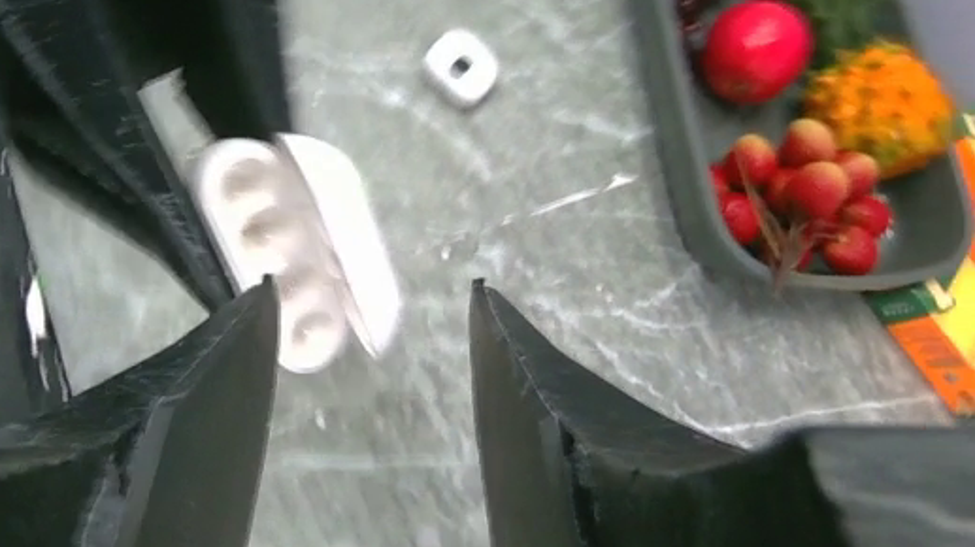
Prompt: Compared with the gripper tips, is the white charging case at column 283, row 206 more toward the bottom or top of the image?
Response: top

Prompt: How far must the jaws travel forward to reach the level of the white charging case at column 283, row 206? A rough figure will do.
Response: about 4cm

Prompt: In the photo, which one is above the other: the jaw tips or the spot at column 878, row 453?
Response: the jaw tips

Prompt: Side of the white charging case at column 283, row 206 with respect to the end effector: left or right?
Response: left

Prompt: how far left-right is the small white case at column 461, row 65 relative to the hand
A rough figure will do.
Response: 5cm to the right

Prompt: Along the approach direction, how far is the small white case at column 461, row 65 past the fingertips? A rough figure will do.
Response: about 36cm

